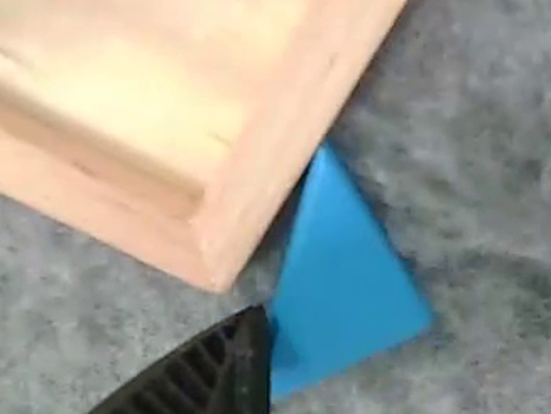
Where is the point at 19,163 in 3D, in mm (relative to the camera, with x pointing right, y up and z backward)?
(-40, 7, -123)

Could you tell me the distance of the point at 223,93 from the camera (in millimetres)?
125

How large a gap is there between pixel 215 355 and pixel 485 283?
0.161 ft

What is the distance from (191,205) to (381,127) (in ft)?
0.113

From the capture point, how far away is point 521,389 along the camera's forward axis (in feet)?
0.459

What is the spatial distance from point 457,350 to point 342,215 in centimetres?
3.5

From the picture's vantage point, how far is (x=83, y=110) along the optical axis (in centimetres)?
12.7

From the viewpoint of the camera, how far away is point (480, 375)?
13.9 centimetres

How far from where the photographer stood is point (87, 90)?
12.6cm

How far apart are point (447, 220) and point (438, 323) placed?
0.020m

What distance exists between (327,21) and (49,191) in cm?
5.2

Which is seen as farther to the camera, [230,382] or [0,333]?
[0,333]

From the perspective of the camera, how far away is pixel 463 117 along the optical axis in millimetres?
120

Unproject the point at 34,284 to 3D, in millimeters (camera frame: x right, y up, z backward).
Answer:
(-42, -14, -136)

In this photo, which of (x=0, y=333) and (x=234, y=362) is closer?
(x=234, y=362)

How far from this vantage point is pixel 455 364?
0.139 metres

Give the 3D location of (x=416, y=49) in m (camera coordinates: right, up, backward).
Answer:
(0.021, 0.024, -0.116)

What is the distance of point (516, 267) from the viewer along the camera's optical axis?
5.13 inches

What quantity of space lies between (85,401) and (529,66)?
9.9 cm

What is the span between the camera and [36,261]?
13.4 centimetres
